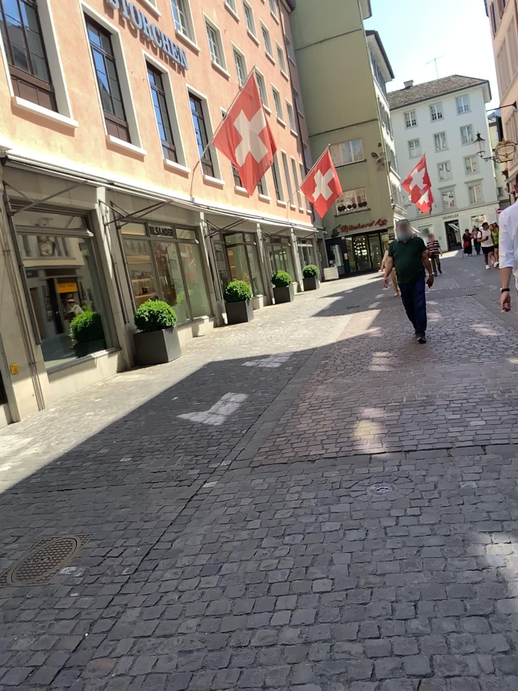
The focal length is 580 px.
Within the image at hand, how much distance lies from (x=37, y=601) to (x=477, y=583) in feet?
6.52

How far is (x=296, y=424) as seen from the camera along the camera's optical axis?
192 inches

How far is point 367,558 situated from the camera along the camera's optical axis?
253cm

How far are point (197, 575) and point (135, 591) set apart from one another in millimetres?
292

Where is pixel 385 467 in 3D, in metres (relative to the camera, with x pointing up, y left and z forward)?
(-0.76, -0.78, 3.57)

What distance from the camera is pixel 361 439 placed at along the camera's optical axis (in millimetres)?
4160

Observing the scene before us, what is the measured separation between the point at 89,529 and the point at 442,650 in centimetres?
225

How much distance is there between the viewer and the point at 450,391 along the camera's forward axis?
191 inches

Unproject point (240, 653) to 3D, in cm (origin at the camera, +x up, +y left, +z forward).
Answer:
(-112, 7, 208)

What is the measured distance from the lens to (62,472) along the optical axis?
181 inches

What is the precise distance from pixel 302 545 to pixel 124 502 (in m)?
1.48

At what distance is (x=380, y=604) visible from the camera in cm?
219

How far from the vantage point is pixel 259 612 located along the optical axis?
90.7 inches

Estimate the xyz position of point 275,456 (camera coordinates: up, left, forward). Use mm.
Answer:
(-814, -110, 4172)

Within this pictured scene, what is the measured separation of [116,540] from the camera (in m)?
3.25

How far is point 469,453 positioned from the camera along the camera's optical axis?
3.52 meters
